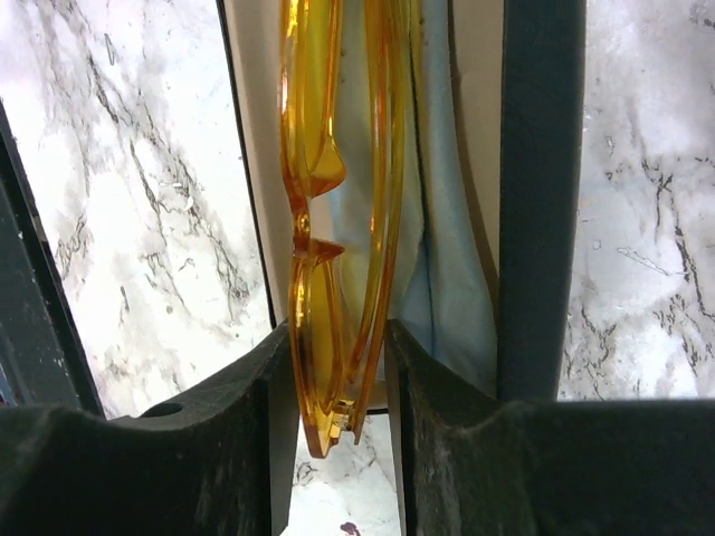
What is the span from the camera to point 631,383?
0.468 ft

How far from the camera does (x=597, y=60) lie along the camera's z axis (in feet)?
0.41

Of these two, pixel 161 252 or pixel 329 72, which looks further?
pixel 161 252

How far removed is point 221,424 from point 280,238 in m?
0.08

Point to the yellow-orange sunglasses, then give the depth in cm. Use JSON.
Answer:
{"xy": [324, 176], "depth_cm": 12.7}

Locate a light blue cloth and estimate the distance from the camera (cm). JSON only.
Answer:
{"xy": [447, 257], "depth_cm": 12.4}

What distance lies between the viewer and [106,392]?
0.786 ft

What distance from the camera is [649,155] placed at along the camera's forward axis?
0.13m

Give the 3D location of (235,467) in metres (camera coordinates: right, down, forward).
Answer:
(-0.020, 0.031, 0.069)

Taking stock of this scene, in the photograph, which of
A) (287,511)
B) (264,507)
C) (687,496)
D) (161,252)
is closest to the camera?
(687,496)

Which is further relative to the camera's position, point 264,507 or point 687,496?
point 264,507

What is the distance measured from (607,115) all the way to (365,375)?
0.11 meters

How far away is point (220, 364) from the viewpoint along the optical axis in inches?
8.04

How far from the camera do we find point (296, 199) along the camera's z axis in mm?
127

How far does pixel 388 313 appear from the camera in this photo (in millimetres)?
141

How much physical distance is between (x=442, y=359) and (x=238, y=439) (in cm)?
7.9

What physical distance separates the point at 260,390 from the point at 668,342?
12.6 centimetres

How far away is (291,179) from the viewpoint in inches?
4.89

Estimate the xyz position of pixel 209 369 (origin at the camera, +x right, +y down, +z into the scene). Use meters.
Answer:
(-0.072, 0.047, 0.208)
